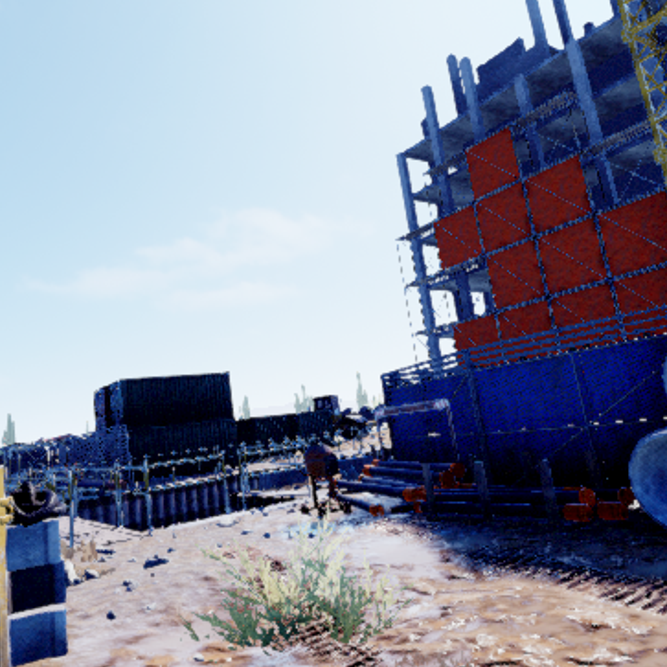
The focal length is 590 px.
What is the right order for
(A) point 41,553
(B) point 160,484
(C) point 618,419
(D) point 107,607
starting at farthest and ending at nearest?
(B) point 160,484 → (C) point 618,419 → (D) point 107,607 → (A) point 41,553

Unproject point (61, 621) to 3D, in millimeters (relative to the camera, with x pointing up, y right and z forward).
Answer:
(-2538, -2423, 5121)

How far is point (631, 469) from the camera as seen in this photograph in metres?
7.40

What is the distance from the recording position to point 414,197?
50.2 m

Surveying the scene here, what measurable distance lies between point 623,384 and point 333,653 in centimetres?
612

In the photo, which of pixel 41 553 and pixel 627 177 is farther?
pixel 627 177

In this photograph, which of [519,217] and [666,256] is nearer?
[666,256]

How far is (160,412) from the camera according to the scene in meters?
30.2

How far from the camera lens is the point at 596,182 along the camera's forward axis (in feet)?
136

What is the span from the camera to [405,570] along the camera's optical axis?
24.0 feet

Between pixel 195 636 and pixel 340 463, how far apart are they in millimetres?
13426

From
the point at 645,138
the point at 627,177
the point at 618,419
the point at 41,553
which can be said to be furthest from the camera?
the point at 627,177

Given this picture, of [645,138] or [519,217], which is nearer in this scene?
[645,138]

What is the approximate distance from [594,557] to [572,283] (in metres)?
32.6

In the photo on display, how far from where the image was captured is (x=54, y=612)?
16.8ft

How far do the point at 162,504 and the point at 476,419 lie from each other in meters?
17.4

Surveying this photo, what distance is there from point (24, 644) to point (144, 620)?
129cm

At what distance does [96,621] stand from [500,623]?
397cm

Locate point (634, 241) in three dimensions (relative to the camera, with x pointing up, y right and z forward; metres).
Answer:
(5.22, 16.52, 34.05)

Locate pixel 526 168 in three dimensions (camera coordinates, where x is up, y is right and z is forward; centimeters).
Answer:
(1286, 1459, 4616)

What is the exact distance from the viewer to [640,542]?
282 inches

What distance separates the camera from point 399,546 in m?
8.21

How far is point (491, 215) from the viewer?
4136cm
